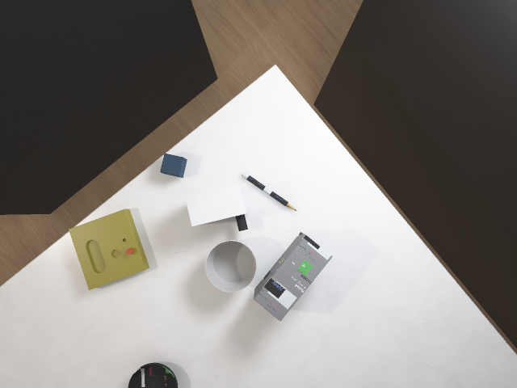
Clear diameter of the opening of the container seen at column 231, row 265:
8.7 centimetres
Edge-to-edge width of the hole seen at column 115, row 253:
1.6 centimetres
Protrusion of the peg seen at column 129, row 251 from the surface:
0.8 centimetres
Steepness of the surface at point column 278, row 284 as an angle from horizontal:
0 degrees
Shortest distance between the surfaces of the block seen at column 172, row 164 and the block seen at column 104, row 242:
9.3 centimetres
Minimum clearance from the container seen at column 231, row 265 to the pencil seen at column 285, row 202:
10.0 centimetres
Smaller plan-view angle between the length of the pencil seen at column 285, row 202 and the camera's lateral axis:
35 degrees
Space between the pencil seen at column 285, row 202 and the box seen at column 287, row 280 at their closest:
3.9 centimetres
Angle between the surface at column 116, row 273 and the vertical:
90 degrees
